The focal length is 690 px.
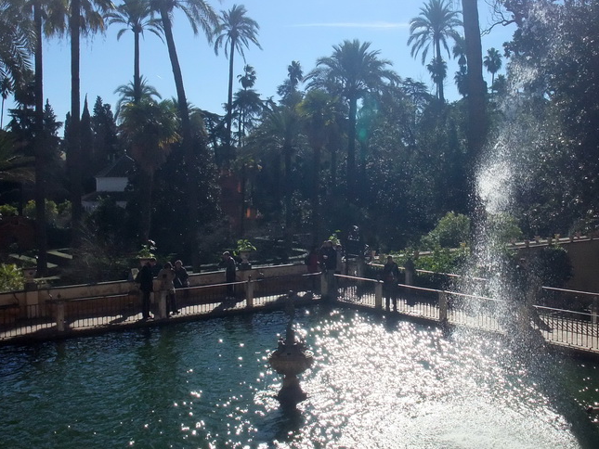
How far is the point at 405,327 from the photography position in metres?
18.8

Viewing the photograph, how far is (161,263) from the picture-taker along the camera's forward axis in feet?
75.5

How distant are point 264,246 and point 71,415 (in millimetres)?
27748

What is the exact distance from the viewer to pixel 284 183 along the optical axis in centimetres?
4951

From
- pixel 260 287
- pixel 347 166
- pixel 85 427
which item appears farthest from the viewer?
pixel 347 166

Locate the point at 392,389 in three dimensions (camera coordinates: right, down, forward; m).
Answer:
(1.78, 3.14, 13.07)

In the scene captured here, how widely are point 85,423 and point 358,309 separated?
10813 millimetres

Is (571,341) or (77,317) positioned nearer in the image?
(571,341)

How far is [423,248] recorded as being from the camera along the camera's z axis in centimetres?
2928

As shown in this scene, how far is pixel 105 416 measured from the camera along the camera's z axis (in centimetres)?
1238

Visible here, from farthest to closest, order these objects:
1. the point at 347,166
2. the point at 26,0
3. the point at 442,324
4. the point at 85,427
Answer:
1. the point at 347,166
2. the point at 26,0
3. the point at 442,324
4. the point at 85,427

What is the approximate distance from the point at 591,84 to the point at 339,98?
2249 centimetres

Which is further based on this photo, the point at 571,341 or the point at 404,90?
the point at 404,90

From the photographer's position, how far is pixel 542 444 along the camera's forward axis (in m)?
10.2

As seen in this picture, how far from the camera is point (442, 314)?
18.3 meters

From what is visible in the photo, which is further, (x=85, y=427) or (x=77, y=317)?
(x=77, y=317)

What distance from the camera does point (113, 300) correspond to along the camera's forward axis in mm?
20652

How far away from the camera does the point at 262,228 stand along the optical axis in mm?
50093

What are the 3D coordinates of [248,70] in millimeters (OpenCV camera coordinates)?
(-5876, -18005, 80337)

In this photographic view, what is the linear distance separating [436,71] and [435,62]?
1.24 metres

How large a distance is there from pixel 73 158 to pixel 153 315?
1499cm

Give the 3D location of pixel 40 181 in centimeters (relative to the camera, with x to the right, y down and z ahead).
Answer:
(-1059, -179, 2929)

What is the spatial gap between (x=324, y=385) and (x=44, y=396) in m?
5.33
